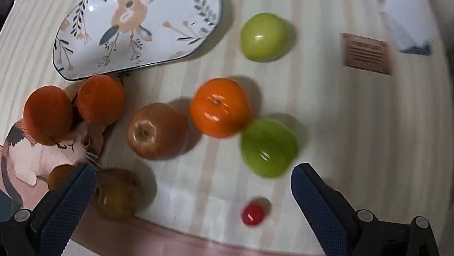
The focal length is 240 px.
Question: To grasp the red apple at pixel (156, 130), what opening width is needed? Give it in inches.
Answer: 2.3 inches

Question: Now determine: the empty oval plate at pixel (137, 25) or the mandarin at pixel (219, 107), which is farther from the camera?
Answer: The empty oval plate

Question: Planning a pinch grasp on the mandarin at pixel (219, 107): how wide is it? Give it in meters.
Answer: 0.059 meters

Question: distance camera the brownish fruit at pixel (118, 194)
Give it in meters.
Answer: 0.221 meters

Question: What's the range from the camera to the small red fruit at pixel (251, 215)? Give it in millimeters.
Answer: 212 millimeters

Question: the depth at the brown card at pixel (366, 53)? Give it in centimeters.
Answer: 24.1 centimeters

